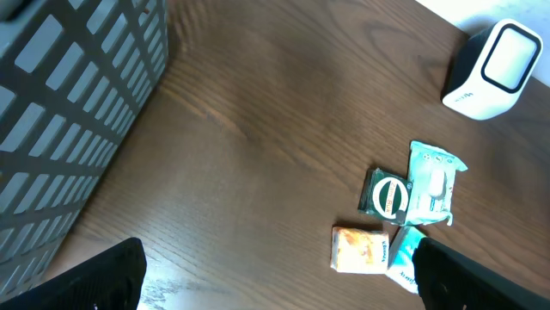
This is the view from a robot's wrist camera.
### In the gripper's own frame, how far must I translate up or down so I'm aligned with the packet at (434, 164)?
It's 4.7 in down in the gripper's frame.

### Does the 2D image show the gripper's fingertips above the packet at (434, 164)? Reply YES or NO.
NO.

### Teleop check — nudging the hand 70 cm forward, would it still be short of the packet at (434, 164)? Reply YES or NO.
NO.

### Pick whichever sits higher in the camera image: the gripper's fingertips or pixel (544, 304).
The gripper's fingertips are higher in the camera image.

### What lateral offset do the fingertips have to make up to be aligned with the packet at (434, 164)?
Just about 9.1 in right.

